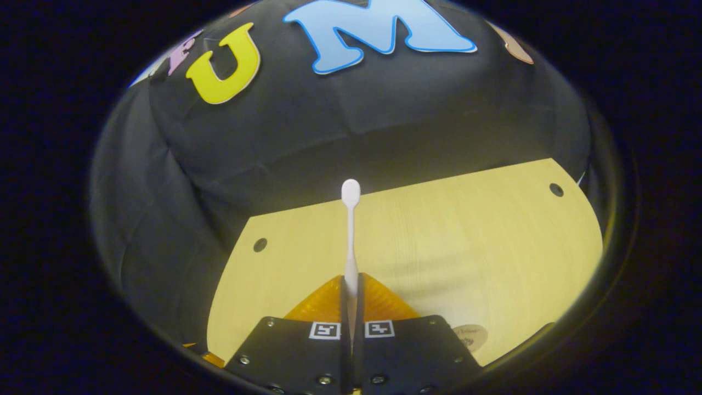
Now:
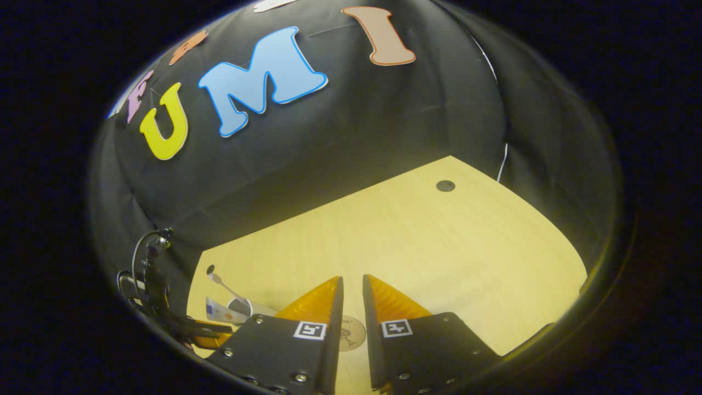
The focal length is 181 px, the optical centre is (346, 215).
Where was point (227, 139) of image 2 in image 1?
[324, 76]
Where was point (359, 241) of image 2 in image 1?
[497, 237]
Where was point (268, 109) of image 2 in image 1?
[397, 51]
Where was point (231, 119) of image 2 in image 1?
[335, 54]
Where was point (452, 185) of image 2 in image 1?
[560, 191]
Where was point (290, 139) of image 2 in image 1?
[422, 91]
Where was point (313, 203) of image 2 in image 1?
[424, 176]
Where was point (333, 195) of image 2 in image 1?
[449, 171]
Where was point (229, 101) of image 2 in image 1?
[335, 34]
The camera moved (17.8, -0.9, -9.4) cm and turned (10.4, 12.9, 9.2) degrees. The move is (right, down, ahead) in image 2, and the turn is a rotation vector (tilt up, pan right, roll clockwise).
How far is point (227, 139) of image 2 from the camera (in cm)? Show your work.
Match in image 1: (324, 76)
Lens distortion: too large to triangulate
Depth by eye ~ 37.3 cm
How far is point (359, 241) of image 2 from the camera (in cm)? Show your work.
Match in image 1: (497, 237)
Lens distortion: too large to triangulate
Depth by eye ~ 36.0 cm
